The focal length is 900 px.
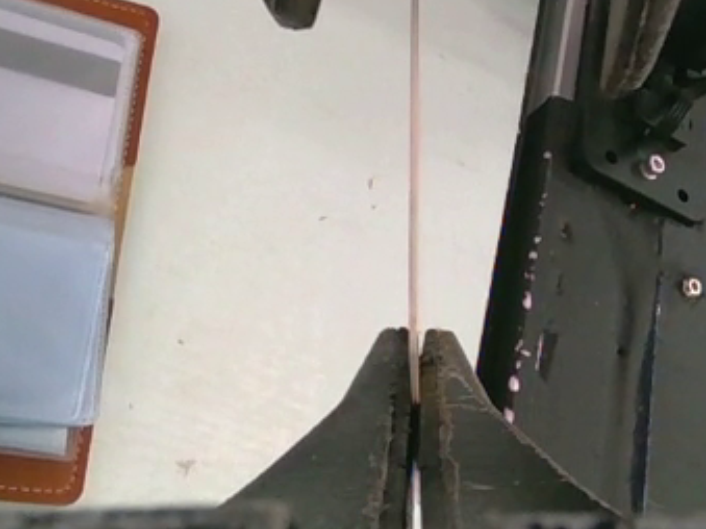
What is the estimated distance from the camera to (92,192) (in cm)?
26.7

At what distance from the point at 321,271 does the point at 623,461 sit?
0.132 m

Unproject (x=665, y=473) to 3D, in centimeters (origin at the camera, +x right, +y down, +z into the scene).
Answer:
(11.7, 7.8, 32.8)

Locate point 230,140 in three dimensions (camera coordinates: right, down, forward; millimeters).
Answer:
(-40, -42, 303)

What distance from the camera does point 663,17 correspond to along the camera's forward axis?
0.333ft

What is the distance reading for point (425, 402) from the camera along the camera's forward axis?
0.106 m

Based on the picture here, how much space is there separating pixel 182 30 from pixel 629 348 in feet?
0.671

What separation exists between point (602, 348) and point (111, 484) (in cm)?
18.6

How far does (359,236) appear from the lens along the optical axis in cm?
31.2

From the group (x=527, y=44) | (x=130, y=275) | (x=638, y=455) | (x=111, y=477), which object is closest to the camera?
(x=111, y=477)

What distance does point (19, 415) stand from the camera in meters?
0.238

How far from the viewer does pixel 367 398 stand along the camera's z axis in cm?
10.8

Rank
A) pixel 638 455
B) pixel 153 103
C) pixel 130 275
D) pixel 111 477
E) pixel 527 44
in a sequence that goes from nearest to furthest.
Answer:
1. pixel 111 477
2. pixel 130 275
3. pixel 153 103
4. pixel 638 455
5. pixel 527 44

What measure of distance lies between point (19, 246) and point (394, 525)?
20.5 centimetres

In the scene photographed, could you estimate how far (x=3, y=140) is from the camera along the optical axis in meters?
0.261

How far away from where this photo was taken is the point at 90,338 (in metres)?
0.252

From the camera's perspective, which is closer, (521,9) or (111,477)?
(111,477)

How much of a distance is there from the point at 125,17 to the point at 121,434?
0.133 meters

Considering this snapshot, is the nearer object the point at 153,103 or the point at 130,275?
the point at 130,275

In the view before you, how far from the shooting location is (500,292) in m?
0.335

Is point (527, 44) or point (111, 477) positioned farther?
point (527, 44)

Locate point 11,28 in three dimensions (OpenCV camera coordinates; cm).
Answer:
(-10.1, -7.0, 27.2)

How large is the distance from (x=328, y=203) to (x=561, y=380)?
0.352 feet
